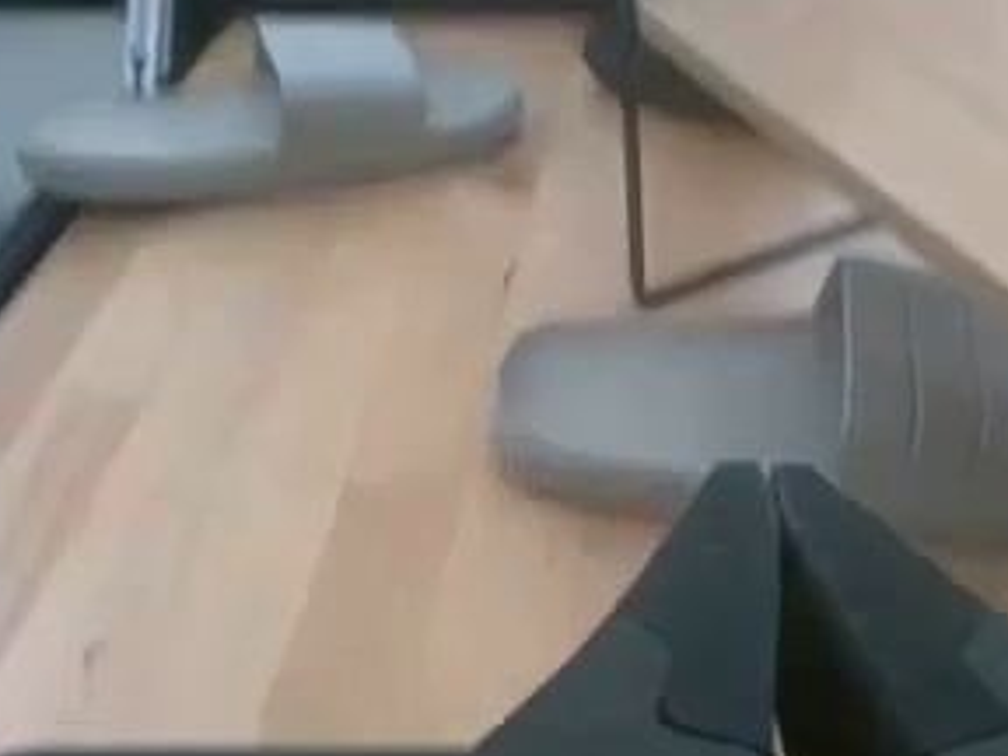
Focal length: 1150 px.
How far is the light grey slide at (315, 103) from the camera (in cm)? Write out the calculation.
Physical size ≈ 24.6 cm
Edges: (33, 134), (517, 82)
Size in pixels = sqrt((517 - 33)^2 + (134 - 82)^2) = 487 px
Depth = focal length * physical size / size in pixels = 1150 * 24.6 / 487 = 58.1 cm
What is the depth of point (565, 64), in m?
0.698
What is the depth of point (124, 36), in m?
0.704
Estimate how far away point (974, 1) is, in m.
0.419
